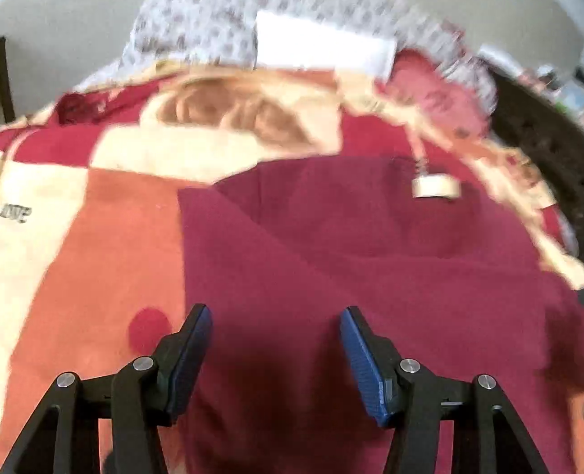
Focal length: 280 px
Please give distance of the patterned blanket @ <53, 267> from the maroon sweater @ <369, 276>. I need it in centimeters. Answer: 21.7 centimetres
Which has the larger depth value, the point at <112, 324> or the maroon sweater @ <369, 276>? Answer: the maroon sweater @ <369, 276>
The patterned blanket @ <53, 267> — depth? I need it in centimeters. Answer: 13.7 centimetres
